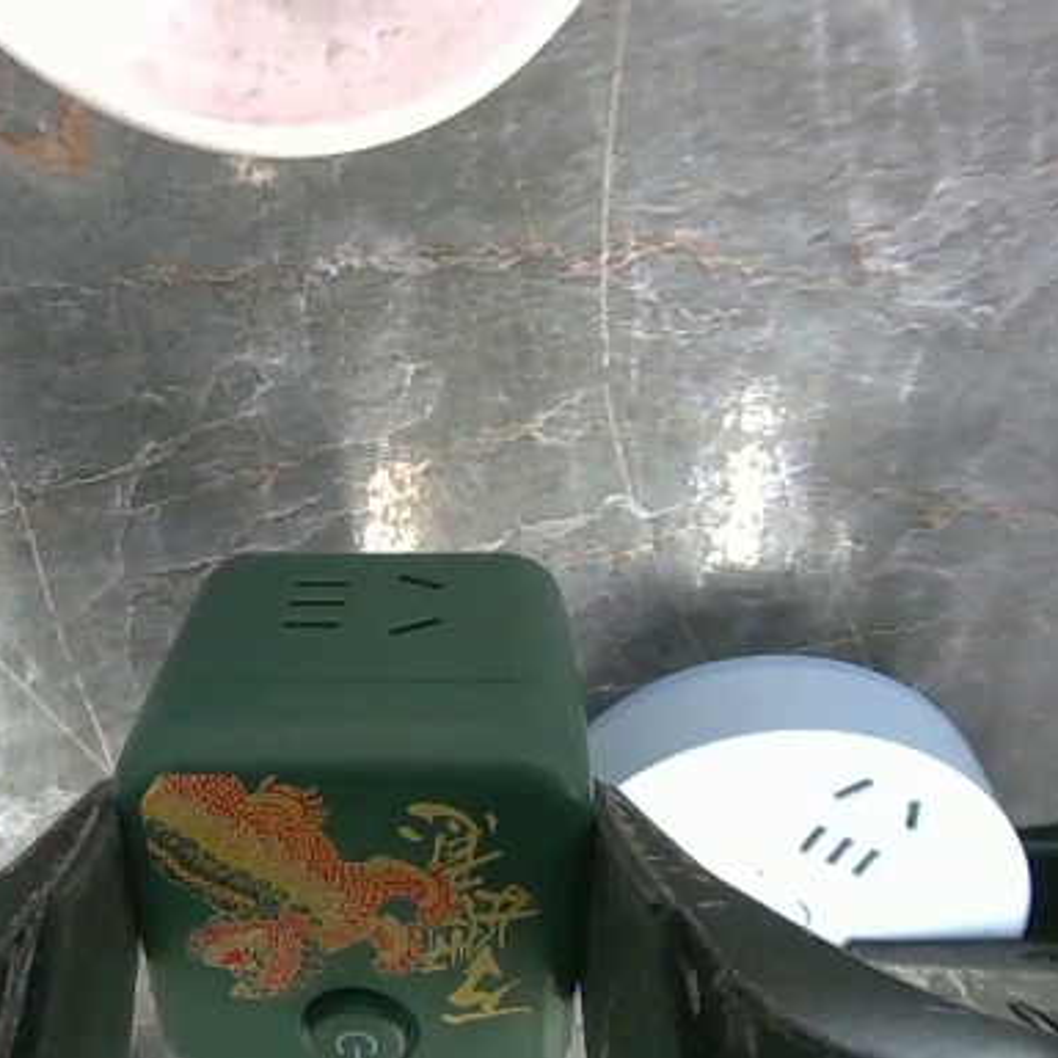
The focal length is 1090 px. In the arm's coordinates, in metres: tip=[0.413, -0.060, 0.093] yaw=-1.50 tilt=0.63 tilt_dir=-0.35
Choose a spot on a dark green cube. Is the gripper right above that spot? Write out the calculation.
Dark green cube: at (356, 786)
Where the gripper would land: (369, 800)
Offset right in the picture ≈ -0.008 m
Offset up in the picture ≈ 0.014 m
Picture right, in the arm's axes = (cos(yaw), sin(yaw)) = (cos(-1.50), sin(-1.50)) = (0.071, -0.997)
Picture up, in the arm's axes = (-sin(yaw), cos(yaw)) = (0.997, 0.071)
Move = offset right × picture right + offset up × picture up = -0.008 × (0.071, -0.997) + 0.014 × (0.997, 0.071) = (0.013, 0.009) m
New position = tip + move = (0.413, -0.060) + (0.013, 0.009) = (0.426, -0.051) m
Length of the move = √(0.013² + 0.009²) = 0.016 m
Lined up (within 0.02 m)? 0.016 < 0.02, so yes
